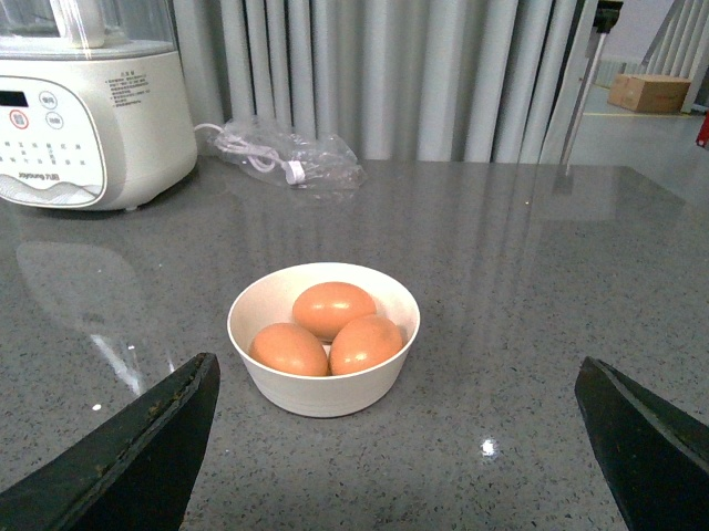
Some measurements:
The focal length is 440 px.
from the fingertips, is the round white bowl near (321, 393) under 70 mm away
Yes or no?
No

